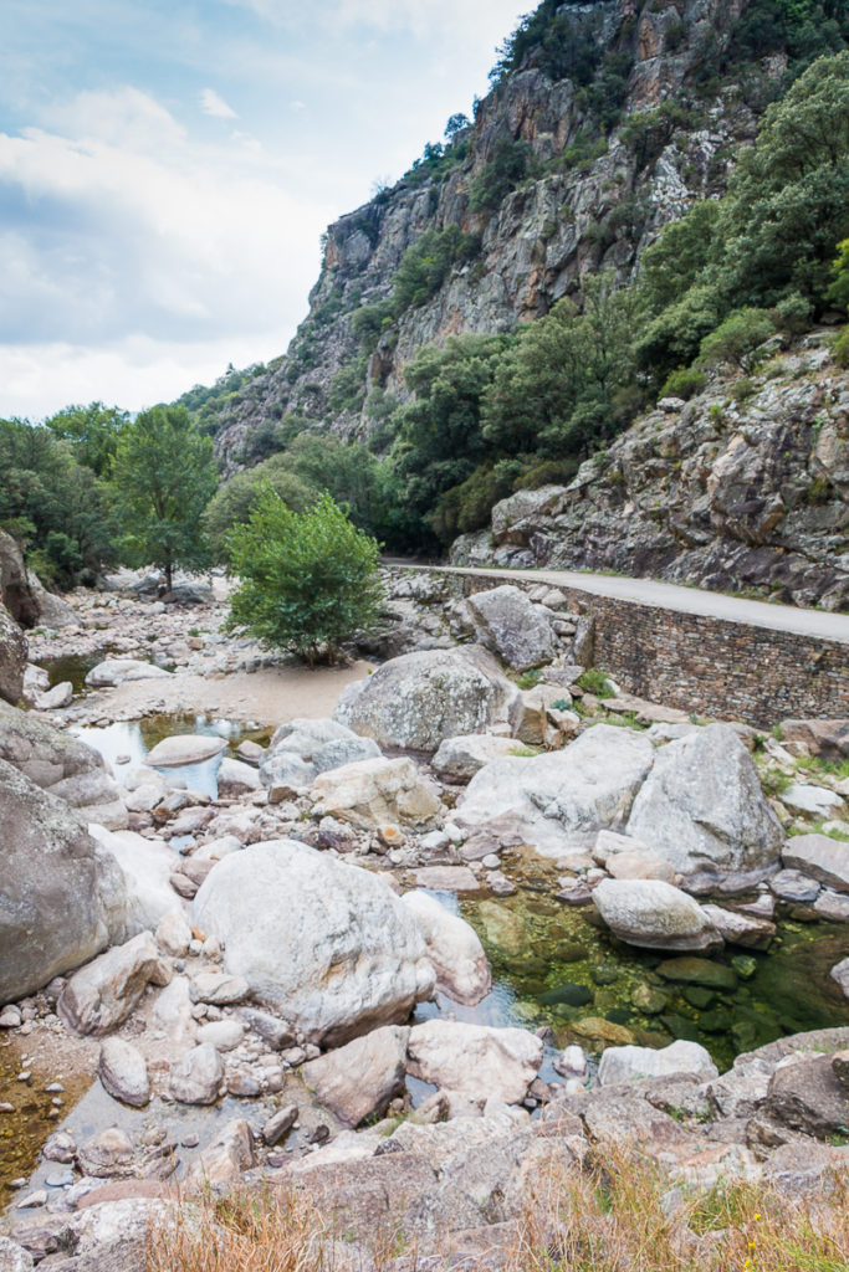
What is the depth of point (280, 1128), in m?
3.754
